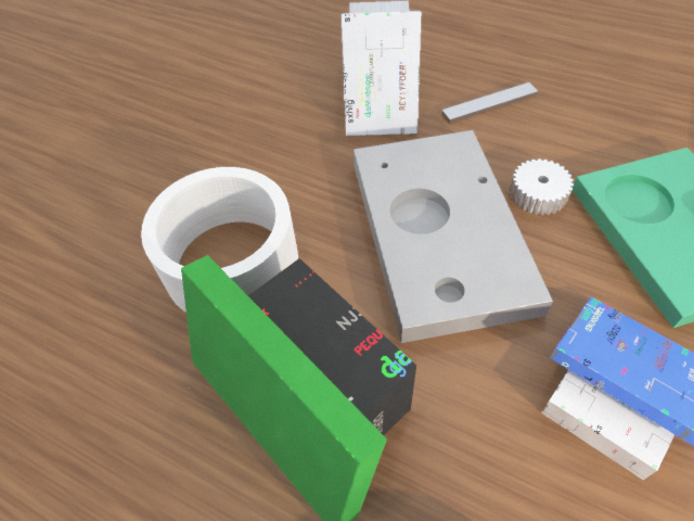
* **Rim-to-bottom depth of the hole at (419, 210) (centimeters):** 1.0
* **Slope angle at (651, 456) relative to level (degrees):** 0
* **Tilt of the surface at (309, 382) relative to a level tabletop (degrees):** 13
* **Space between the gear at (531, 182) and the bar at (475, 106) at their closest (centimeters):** 7.5
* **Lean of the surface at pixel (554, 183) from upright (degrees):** 89
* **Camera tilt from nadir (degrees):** 36
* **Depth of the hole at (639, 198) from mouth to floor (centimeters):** 0.5
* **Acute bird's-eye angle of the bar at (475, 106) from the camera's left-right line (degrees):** 22
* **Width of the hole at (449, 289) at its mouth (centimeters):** 1.9
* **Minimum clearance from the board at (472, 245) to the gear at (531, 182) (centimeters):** 1.3
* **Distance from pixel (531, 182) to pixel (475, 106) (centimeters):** 10.2
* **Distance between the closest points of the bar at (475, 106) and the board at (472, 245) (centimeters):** 3.1
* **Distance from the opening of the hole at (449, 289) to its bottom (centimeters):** 0.9
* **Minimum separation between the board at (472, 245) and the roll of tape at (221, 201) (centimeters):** 5.5
